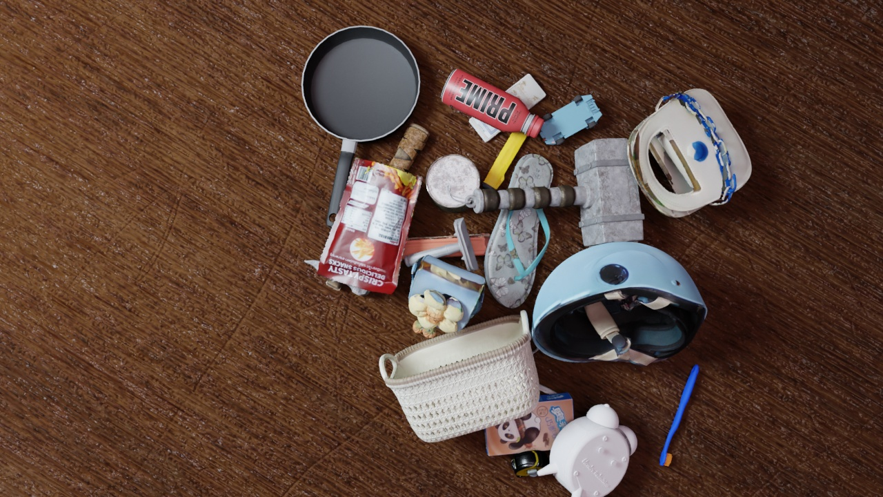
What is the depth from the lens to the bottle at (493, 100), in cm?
108.0
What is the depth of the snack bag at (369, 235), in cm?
104.3
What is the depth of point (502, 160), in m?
1.103
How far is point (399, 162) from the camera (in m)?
1.074
